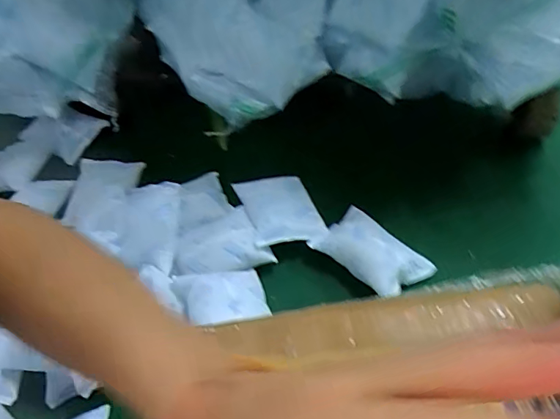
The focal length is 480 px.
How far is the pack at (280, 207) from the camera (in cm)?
77.6
